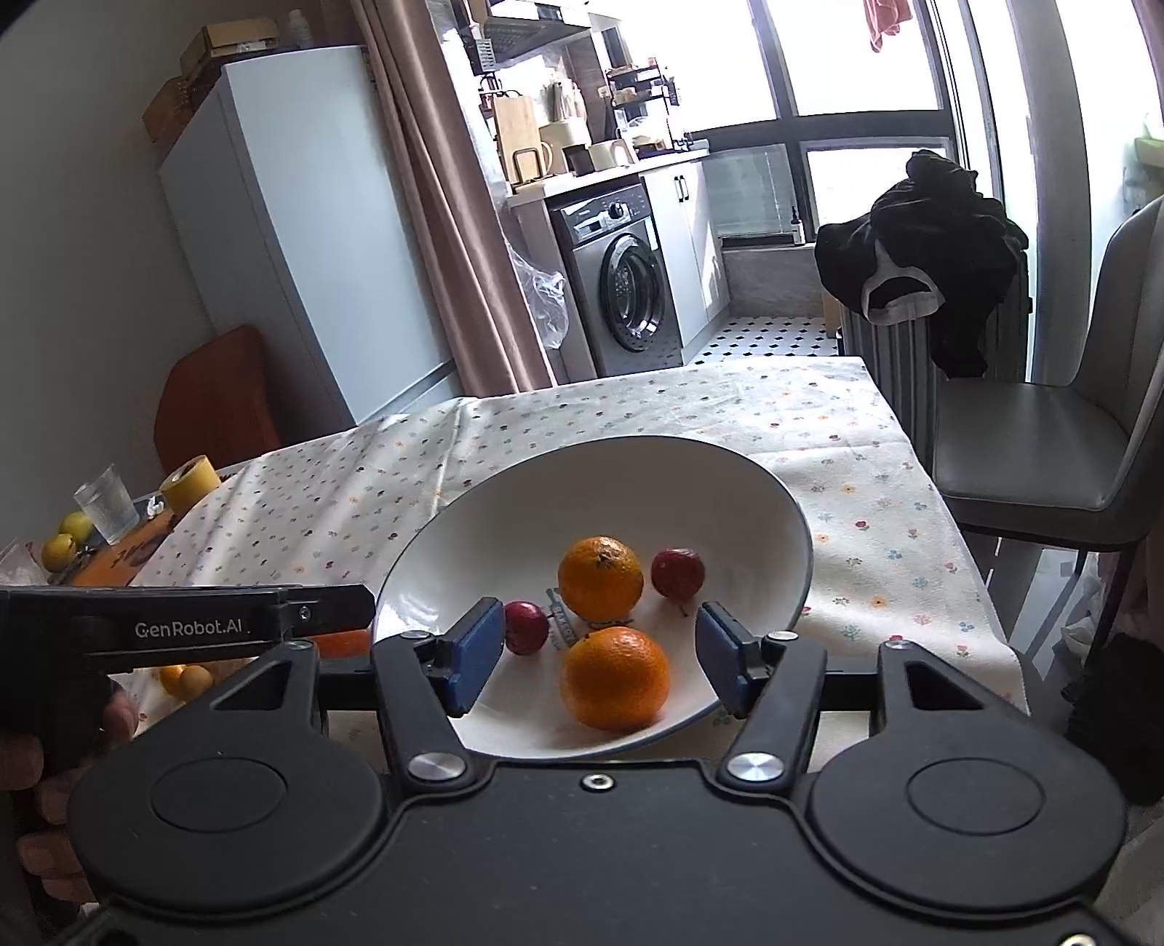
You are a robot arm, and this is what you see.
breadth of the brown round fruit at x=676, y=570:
2.4 centimetres
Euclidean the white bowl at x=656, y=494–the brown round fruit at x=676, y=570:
7.2 centimetres
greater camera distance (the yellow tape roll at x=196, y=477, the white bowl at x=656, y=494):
The yellow tape roll
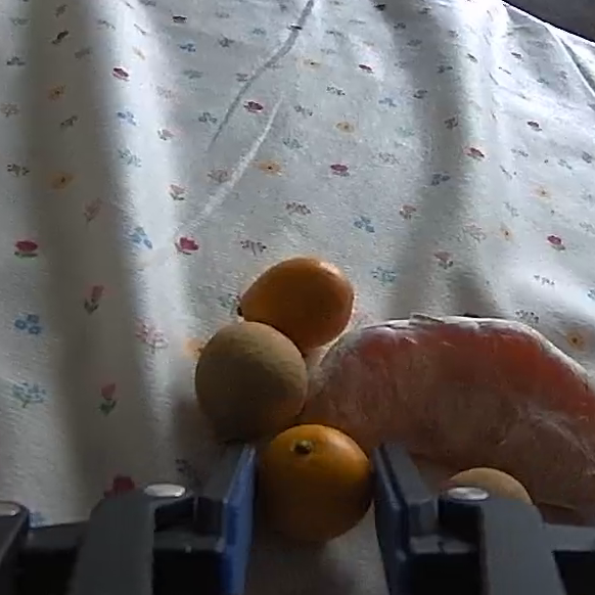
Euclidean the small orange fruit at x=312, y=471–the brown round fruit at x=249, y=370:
3.5 centimetres
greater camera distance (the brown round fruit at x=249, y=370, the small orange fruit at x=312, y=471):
The brown round fruit
